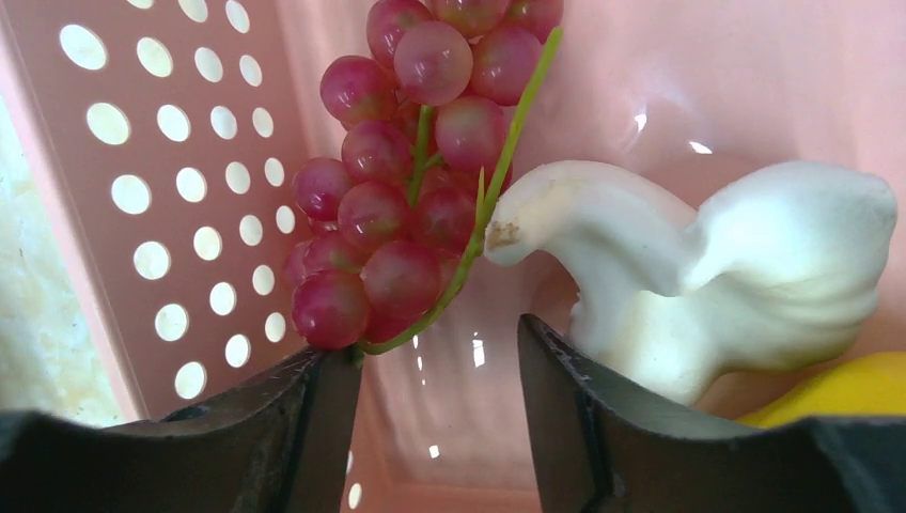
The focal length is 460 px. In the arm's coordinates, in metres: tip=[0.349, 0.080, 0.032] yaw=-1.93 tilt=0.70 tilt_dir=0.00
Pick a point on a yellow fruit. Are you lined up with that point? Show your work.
Yellow fruit: at (844, 390)
Where the gripper would land, going straight down: (454, 308)
Error right in the picture ≈ 0.100 m
Error up in the picture ≈ 0.003 m
Picture right, in the arm's axes = (cos(yaw), sin(yaw)) = (cos(-1.93), sin(-1.93)) = (-0.352, -0.936)
Picture up, in the arm's axes = (-sin(yaw), cos(yaw)) = (0.936, -0.352)
Move = error right × picture right + error up × picture up = 0.100 × (-0.352, -0.936) + 0.003 × (0.936, -0.352) = (-0.032, -0.095) m
New position = tip + move = (0.349, 0.080) + (-0.032, -0.095) = (0.317, -0.015) m
Length of the move = √((-0.032)² + (-0.095)²) = 0.100 m
Lined up (within 0.02 m)? 0.100 ≥ 0.02, so no
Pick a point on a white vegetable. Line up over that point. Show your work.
White vegetable: at (727, 278)
Where the gripper would land, going straight down: (454, 308)
Error right in the picture ≈ 0.076 m
Error up in the picture ≈ 0.025 m
Picture right, in the arm's axes = (cos(yaw), sin(yaw)) = (cos(-1.93), sin(-1.93)) = (-0.352, -0.936)
Picture up, in the arm's axes = (-sin(yaw), cos(yaw)) = (0.936, -0.352)
Move = error right × picture right + error up × picture up = 0.076 × (-0.352, -0.936) + 0.025 × (0.936, -0.352) = (-0.003, -0.080) m
New position = tip + move = (0.349, 0.080) + (-0.003, -0.080) = (0.346, 0.000) m
Length of the move = √((-0.003)² + (-0.080)²) = 0.080 m
Lined up before moving (within 0.02 m)? 0.080 ≥ 0.02, so no
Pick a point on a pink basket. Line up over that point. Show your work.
Pink basket: at (160, 160)
Where the gripper would land, going straight down: (454, 308)
Error right in the picture ≈ -0.052 m
Error up in the picture ≈ 0.051 m
Picture right, in the arm's axes = (cos(yaw), sin(yaw)) = (cos(-1.93), sin(-1.93)) = (-0.352, -0.936)
Picture up, in the arm's axes = (-sin(yaw), cos(yaw)) = (0.936, -0.352)
Move = error right × picture right + error up × picture up = -0.052 × (-0.352, -0.936) + 0.051 × (0.936, -0.352) = (0.066, 0.031) m
New position = tip + move = (0.349, 0.080) + (0.066, 0.031) = (0.415, 0.111) m
Length of the move = √(0.066² + 0.031²) = 0.073 m
Lined up before moving (within 0.02 m)? 0.073 ≥ 0.02, so no
